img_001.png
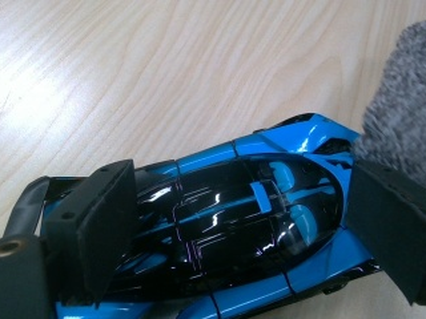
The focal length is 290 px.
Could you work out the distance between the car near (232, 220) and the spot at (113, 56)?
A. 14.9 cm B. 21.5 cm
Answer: A
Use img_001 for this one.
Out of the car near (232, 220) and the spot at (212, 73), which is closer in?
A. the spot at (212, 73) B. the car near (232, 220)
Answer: B
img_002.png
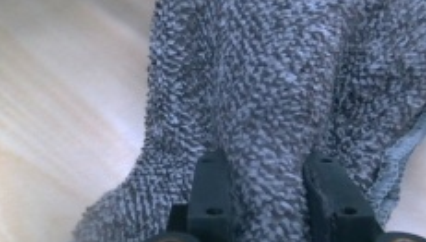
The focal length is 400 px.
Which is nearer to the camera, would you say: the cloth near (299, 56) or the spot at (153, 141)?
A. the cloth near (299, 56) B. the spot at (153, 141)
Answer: A
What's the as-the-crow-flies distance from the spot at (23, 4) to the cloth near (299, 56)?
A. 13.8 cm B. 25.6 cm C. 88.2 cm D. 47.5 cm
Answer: A
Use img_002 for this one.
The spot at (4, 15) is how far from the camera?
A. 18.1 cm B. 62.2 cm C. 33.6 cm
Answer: A
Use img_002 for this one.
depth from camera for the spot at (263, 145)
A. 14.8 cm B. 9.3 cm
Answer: B
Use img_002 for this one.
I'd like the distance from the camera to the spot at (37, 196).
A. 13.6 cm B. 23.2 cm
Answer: A
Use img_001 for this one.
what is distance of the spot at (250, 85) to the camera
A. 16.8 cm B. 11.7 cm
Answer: A
